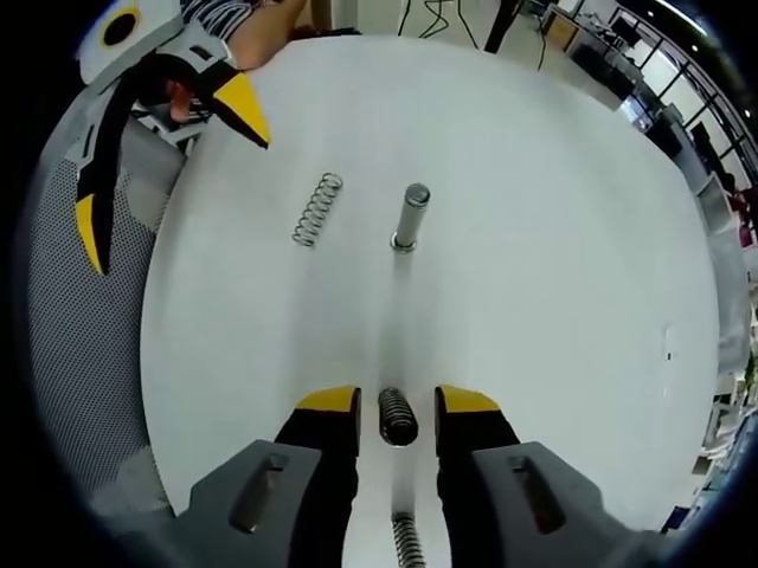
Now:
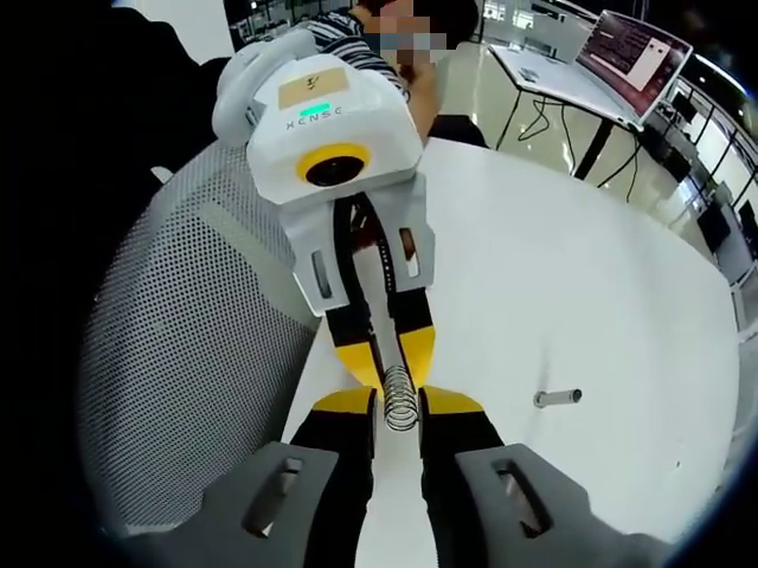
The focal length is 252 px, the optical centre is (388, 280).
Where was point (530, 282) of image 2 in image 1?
[374, 115]
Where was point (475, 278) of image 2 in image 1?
[303, 125]
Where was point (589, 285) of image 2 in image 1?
[467, 115]
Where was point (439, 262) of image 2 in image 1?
[267, 123]
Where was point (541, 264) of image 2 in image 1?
[392, 100]
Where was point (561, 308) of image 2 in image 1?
[423, 133]
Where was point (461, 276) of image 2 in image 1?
[287, 127]
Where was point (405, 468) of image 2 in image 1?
[229, 349]
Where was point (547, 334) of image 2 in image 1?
[401, 158]
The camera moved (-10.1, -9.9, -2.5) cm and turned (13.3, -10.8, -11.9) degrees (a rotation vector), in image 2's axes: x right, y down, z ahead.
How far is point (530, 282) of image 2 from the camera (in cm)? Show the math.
Same point in image 1: (374, 115)
Lens distortion: too large to triangulate
Depth by eye ~ 24.2 cm
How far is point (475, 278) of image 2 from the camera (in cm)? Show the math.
Same point in image 1: (303, 125)
Lens distortion: too large to triangulate
Depth by eye ~ 24.7 cm
